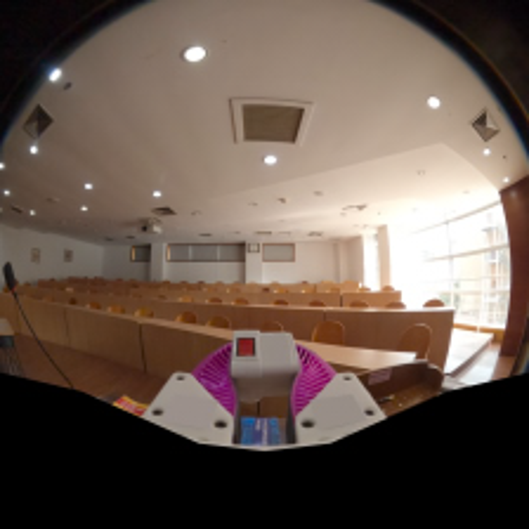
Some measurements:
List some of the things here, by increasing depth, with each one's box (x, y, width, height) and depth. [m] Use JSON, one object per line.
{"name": "wooden chair", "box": [397, 324, 35, 35], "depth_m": 1.471}
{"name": "wooden chair", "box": [312, 321, 33, 24], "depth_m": 2.302}
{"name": "wooden chair", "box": [260, 321, 23, 12], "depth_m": 2.490}
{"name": "wooden chair", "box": [205, 316, 26, 12], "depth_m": 2.778}
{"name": "wooden chair", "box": [175, 312, 21, 12], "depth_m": 2.939}
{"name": "wooden chair", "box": [135, 307, 19, 12], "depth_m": 3.153}
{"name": "ceiling projector", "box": [139, 217, 24, 17], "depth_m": 3.637}

